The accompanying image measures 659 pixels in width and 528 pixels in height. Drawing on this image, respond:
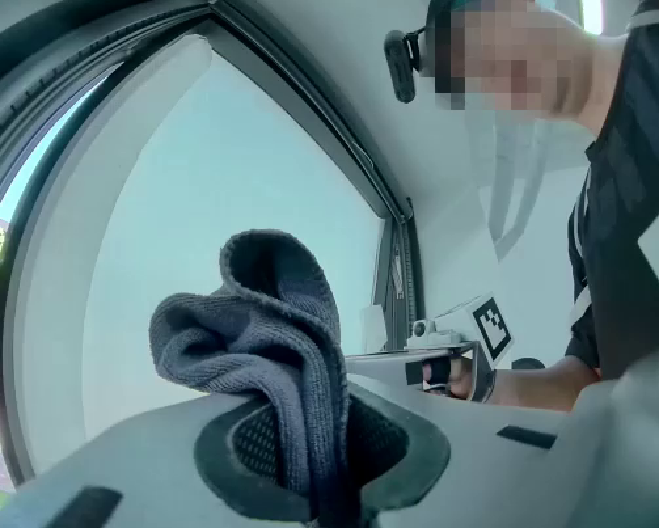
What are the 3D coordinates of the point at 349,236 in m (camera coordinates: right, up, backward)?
(0.056, 0.079, -0.564)

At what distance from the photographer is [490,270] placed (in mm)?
527

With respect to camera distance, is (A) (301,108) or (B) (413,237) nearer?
(A) (301,108)

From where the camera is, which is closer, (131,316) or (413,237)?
(131,316)

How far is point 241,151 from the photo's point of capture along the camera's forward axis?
304 millimetres

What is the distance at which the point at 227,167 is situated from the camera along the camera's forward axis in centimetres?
28.3

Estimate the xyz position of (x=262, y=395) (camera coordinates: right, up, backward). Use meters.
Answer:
(-0.029, -0.058, -0.075)

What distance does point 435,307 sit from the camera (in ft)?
1.920

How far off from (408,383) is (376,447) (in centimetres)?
9.8

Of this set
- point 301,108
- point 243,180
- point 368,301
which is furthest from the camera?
point 368,301

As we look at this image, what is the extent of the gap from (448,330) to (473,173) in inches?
26.69

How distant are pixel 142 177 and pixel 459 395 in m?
0.437

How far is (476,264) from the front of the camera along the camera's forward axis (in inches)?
22.00

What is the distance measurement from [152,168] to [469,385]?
0.442 meters

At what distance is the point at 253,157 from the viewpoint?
0.324m

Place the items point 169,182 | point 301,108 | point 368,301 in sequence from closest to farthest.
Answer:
point 169,182 → point 301,108 → point 368,301

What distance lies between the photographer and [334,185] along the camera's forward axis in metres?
0.520

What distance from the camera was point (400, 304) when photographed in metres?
0.622

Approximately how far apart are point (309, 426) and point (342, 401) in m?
0.019

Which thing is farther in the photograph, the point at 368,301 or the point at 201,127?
the point at 368,301

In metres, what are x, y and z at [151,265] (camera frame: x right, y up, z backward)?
(-0.221, 0.002, -0.194)

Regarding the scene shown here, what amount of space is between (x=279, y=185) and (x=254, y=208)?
8.2cm

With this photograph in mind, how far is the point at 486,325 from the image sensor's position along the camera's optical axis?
166 mm
